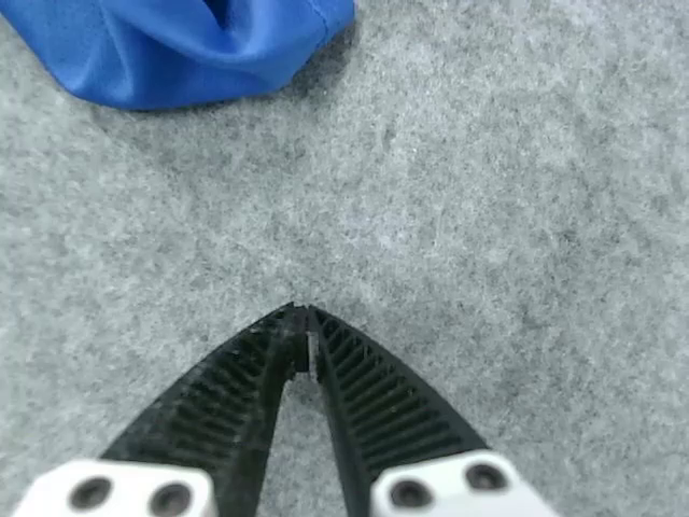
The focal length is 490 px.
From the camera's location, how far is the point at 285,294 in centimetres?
13.7

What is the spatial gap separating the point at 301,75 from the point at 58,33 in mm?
63

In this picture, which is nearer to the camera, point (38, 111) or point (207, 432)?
point (207, 432)

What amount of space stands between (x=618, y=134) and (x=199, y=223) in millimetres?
129

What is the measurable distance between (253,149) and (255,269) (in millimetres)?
34

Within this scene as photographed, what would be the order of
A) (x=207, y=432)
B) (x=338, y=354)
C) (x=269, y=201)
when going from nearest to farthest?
1. (x=207, y=432)
2. (x=338, y=354)
3. (x=269, y=201)

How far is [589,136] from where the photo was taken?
151 millimetres

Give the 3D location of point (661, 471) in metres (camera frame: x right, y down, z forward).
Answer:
(0.098, 0.067, 0.148)

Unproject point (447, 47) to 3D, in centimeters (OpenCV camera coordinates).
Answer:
(3.2, -6.1, 14.6)

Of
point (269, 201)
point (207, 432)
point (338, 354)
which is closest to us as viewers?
point (207, 432)

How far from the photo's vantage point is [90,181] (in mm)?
131

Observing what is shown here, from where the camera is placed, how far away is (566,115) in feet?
0.492

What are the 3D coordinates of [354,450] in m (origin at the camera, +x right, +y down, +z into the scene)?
(0.003, 0.035, 0.086)

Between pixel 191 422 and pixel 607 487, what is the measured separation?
0.416 ft

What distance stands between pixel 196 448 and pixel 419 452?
0.039 m

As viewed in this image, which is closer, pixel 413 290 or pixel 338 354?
pixel 338 354

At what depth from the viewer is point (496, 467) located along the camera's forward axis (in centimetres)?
7.9

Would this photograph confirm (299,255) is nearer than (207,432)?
No

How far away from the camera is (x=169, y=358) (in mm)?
132

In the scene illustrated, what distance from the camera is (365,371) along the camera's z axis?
0.108m

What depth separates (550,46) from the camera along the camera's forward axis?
0.494 ft

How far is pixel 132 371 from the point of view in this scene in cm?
13.1

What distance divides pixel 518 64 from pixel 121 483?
0.147 m
